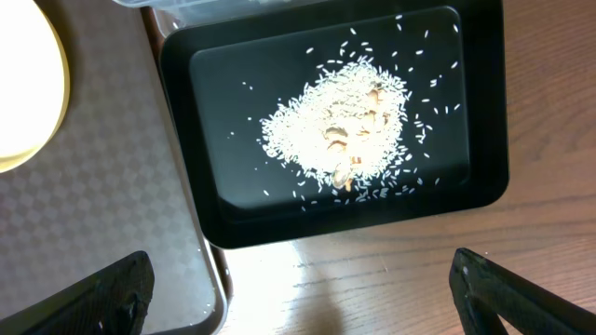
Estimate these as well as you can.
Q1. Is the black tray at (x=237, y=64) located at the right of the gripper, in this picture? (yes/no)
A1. No

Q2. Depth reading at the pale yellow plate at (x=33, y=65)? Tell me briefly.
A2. Around 27.1 cm.

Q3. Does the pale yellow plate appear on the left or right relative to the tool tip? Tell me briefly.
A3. I'd say left.

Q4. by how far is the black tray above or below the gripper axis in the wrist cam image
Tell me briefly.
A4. Estimate: 4.1 cm up.

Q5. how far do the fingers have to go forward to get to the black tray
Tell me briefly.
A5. Around 21.6 cm forward.

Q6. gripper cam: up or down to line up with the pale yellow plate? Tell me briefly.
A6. Needs to go up.

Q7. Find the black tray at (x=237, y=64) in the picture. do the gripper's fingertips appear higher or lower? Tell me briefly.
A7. The gripper's fingertips are lower in the picture.

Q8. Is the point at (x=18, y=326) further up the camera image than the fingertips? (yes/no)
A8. No.

